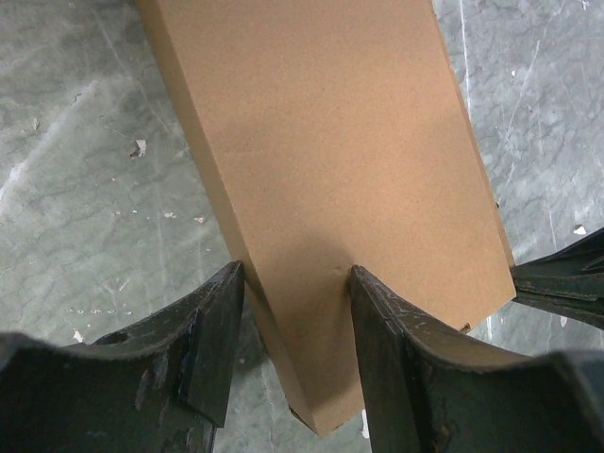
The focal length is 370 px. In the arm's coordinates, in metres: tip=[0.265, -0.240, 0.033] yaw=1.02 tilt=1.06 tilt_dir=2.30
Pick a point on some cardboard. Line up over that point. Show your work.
Cardboard: pixel (322, 112)
Going straight down, the gripper lands at: (304, 275)
Gap right in the image ≈ 0.004 m
Gap up in the image ≈ 0.066 m
Image right, in the arm's axes = (cos(yaw), sin(yaw)) = (cos(1.02), sin(1.02)) = (0.523, 0.852)
Image up, in the arm's axes = (-sin(yaw), cos(yaw)) = (-0.852, 0.523)
Move = gap right * image right + gap up * image up = 0.004 * (0.523, 0.852) + 0.066 * (-0.852, 0.523) = (-0.054, 0.038) m
New position = tip + move = (0.265, -0.240) + (-0.054, 0.038) = (0.211, -0.202) m
Distance to move = sqrt((-0.054)^2 + 0.038^2) = 0.066 m
Lined up before moving (within 0.02 m)? 0.066 >= 0.02, so no
